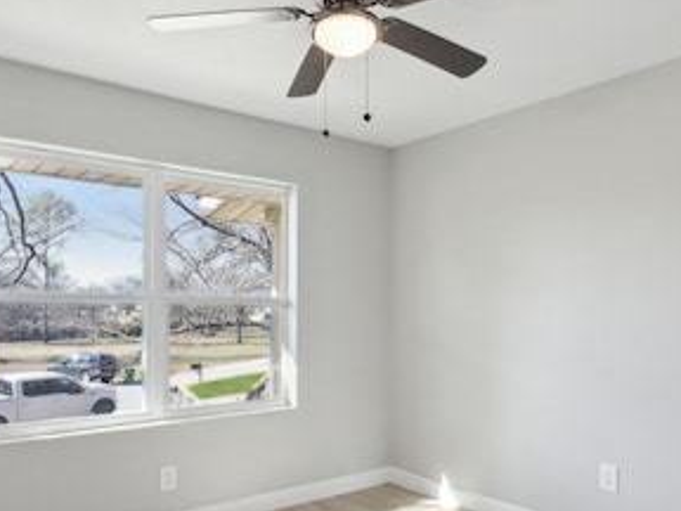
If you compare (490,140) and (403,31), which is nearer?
(403,31)

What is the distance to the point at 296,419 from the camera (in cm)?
389

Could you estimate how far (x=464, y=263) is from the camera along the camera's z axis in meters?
3.94

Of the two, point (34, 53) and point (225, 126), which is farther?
point (225, 126)

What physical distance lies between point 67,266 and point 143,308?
45 cm

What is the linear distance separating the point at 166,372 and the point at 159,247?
2.34ft

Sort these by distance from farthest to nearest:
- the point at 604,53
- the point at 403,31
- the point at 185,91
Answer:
the point at 185,91, the point at 604,53, the point at 403,31

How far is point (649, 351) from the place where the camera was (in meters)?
2.94

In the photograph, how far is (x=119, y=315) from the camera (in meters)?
3.36

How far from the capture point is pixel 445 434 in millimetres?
3935

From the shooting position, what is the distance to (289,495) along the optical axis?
12.4 feet

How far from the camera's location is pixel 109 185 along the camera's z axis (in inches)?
135

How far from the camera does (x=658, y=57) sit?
2979mm

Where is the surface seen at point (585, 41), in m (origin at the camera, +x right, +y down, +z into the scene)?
(1.07, -0.91, 2.82)

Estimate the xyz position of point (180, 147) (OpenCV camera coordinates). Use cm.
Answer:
(-90, -58, 358)

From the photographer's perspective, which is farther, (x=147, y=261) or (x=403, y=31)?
(x=147, y=261)

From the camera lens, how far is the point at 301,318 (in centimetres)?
398

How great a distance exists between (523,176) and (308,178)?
1355 mm

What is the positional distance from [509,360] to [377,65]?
1816mm

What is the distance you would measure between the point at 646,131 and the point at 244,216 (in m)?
2.30

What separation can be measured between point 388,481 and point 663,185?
2643 mm

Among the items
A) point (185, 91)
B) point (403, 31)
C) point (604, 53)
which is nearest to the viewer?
point (403, 31)

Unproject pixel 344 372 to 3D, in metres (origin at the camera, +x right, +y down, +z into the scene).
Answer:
(0.03, 0.83, 4.16)
